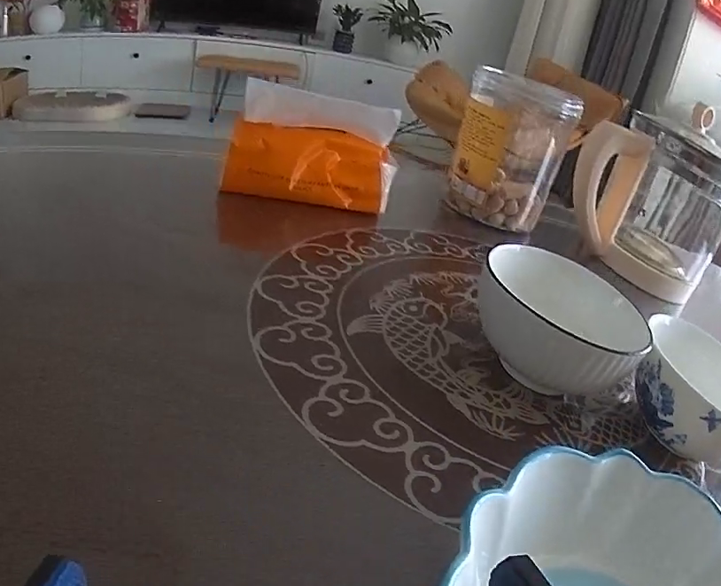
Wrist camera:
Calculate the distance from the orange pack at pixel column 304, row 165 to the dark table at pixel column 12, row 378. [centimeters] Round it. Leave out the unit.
30

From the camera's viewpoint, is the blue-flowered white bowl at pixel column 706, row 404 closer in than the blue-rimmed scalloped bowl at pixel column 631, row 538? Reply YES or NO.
NO.

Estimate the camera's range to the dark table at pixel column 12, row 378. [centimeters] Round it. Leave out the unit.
22

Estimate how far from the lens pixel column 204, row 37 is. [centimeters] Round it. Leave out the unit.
244

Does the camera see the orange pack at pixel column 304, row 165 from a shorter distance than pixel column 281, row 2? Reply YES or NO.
YES.

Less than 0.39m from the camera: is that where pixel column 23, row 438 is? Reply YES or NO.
YES.

